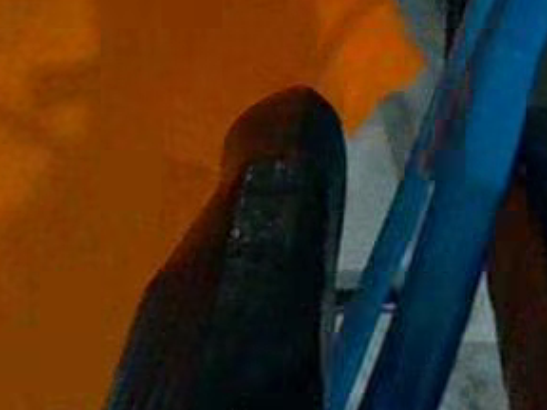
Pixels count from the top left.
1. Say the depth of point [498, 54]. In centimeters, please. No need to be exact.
7 cm
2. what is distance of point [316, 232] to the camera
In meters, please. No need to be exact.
0.07 m
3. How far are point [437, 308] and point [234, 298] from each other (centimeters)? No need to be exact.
2 cm
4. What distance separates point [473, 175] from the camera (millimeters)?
72 mm
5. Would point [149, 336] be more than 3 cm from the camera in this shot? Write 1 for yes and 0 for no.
1
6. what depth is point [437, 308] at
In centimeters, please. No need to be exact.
7 cm
